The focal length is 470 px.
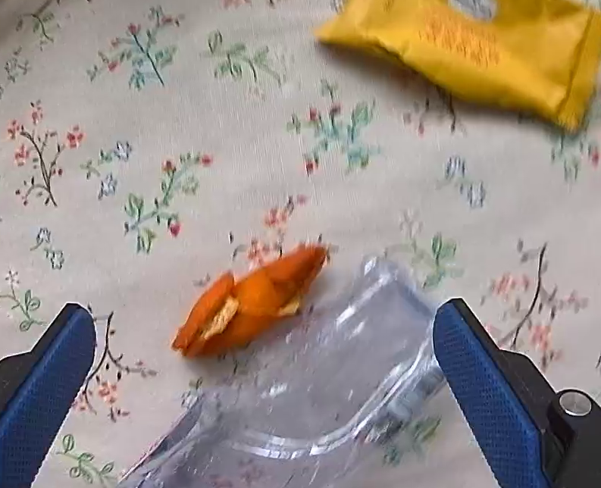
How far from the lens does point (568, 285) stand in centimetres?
18.8

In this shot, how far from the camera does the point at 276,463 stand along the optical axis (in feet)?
0.634

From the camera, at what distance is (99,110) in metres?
0.213

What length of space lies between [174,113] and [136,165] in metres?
0.031

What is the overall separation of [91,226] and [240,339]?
0.093m

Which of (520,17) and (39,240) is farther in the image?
(39,240)

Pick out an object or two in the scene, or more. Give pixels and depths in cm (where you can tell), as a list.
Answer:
- floral tablecloth [151,107]: 21.1 cm
- crushed clear plastic bottle [267,433]
- orange peel [247,300]: 18.5 cm
- yellow wrapper [471,29]: 18.9 cm

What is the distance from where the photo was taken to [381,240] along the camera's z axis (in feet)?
0.647

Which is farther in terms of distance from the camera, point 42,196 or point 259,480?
point 42,196

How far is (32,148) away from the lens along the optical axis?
0.711ft

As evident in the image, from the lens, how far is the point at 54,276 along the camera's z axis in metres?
0.212

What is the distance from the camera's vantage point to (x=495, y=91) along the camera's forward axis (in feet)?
0.607

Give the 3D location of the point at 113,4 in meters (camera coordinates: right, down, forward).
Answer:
(-0.103, -0.131, 0.218)

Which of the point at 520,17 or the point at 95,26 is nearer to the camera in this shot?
the point at 520,17

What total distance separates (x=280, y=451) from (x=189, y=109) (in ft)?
0.533

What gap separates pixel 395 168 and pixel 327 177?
3.0cm

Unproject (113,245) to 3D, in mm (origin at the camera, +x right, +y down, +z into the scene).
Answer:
(-88, 2, 209)

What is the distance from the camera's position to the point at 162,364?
0.668ft
